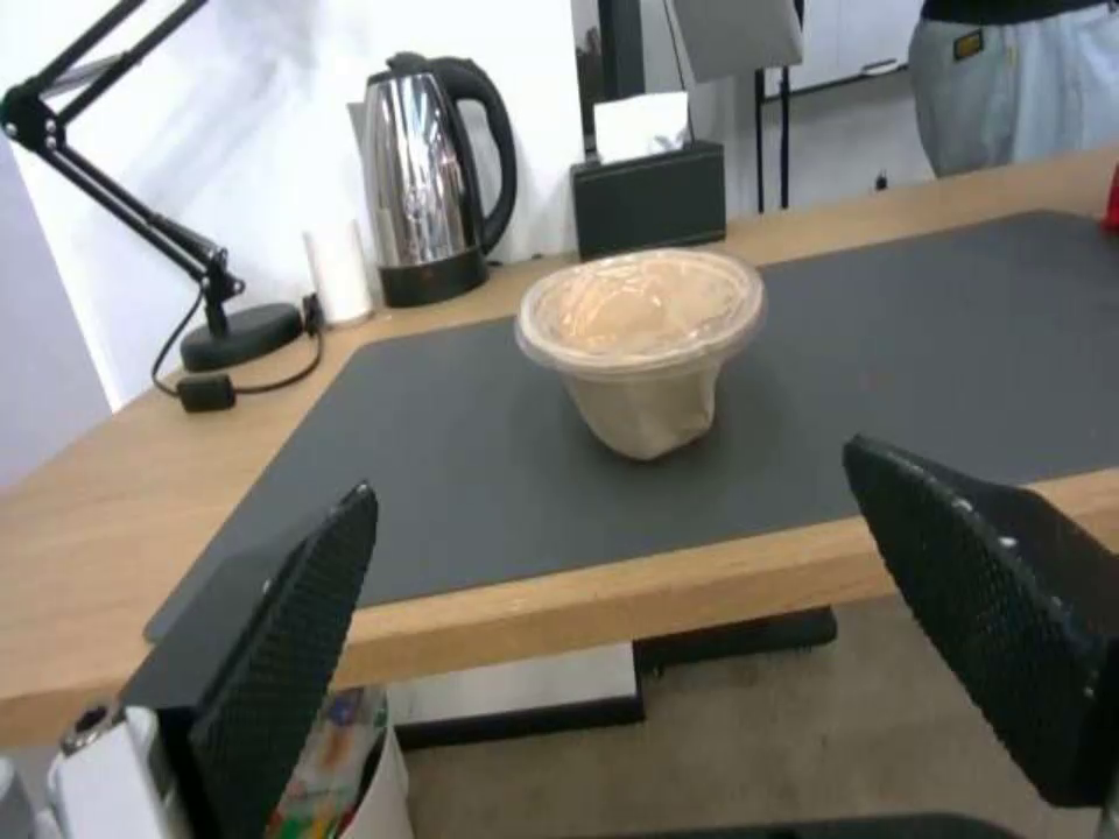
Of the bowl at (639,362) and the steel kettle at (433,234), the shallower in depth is the bowl.
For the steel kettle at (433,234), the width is 0.198 m.
